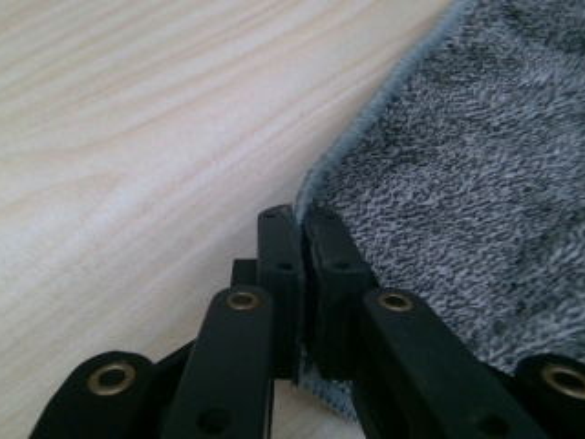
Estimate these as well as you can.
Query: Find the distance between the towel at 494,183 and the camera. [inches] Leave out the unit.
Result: 5.0
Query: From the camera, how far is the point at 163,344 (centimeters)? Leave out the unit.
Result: 11.1
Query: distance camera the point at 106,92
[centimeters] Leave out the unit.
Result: 13.9
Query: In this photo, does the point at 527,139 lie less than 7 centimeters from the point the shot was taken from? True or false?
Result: false
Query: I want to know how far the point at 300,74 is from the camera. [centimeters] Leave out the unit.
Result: 15.2
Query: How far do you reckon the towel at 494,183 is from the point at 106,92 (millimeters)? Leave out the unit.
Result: 135
